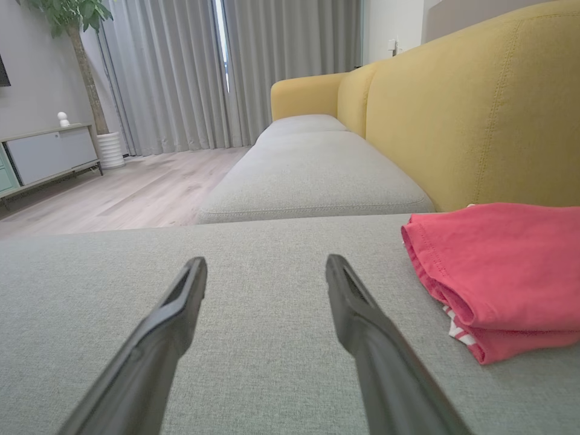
From where this photo was taken, how far away is the point at (87, 32)?
about 123.9in
I'd like to know the distance between the point at (29, 310) and the point at (101, 98).
about 150.2in
Please determine how far apart the point at (571, 364) and the point at (368, 191) are.
about 19.2in
Give the depth of the point at (328, 181) relative to the camera.
about 28.3in
